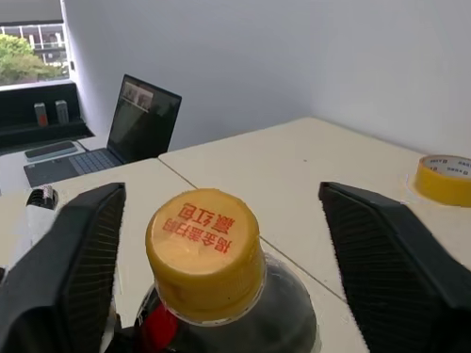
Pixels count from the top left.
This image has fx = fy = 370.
[request] If the items were listed from top to bottom as they appear in the image, would the bottle at <225, 316> come after the yellow cap at <203, 246>?
[reply] Yes
[request] If the photo is rotated 90 degrees clockwise, which ends up farther right: the bottle at <225, 316> or the yellow cap at <203, 246>?
[reply] The yellow cap
